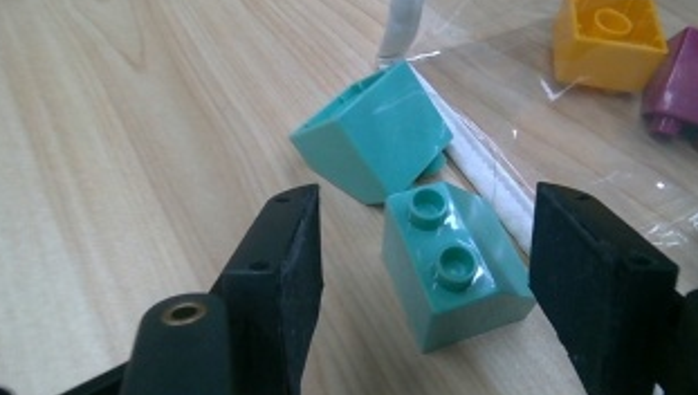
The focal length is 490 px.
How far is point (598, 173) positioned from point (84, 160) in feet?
0.550

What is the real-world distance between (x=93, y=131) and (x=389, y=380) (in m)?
0.127

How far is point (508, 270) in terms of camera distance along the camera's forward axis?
0.093m

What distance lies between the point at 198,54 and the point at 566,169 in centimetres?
14.2

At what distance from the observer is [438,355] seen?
0.411ft

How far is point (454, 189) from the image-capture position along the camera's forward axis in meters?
0.120

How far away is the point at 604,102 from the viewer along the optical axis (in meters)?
0.173

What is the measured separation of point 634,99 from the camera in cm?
17.2

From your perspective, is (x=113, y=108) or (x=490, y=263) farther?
(x=113, y=108)

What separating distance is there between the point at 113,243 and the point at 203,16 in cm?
10.5

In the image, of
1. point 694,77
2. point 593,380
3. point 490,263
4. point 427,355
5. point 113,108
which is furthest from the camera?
point 113,108

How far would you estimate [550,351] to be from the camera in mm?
125

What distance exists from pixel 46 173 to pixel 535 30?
0.187 meters

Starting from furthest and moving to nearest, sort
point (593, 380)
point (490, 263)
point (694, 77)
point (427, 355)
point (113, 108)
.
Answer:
point (113, 108)
point (694, 77)
point (427, 355)
point (490, 263)
point (593, 380)

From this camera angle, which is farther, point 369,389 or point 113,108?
point 113,108

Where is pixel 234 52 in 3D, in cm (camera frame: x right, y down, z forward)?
(-4.4, -5.6, 19.1)

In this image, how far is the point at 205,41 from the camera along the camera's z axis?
0.195 m

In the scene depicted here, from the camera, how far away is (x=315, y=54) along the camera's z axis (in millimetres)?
190

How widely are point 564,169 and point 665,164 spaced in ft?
0.118

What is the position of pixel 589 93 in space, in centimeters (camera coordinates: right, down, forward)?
(9.0, -3.9, 17.5)

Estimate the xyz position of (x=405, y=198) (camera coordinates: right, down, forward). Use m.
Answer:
(0.014, 0.000, 0.116)

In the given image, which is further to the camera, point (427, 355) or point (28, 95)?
point (28, 95)

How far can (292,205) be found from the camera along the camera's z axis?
0.302 feet
